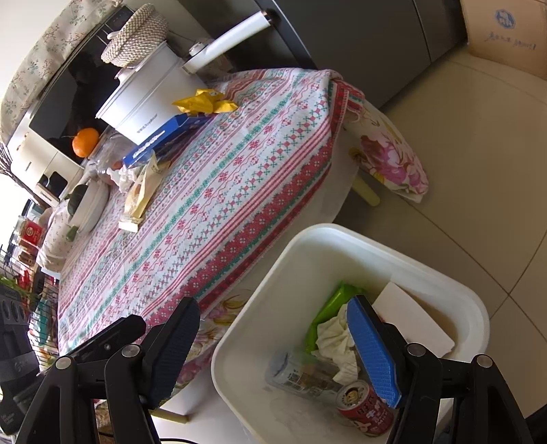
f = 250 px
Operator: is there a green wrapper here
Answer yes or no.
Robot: Yes
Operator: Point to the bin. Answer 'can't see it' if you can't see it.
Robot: (307, 246)
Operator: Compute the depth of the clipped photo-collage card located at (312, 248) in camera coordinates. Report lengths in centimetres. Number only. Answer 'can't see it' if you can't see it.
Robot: can't see it
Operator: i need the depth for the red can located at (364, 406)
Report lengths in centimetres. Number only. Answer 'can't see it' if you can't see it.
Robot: 23.3
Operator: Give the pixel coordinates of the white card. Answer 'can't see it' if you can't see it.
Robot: (415, 323)
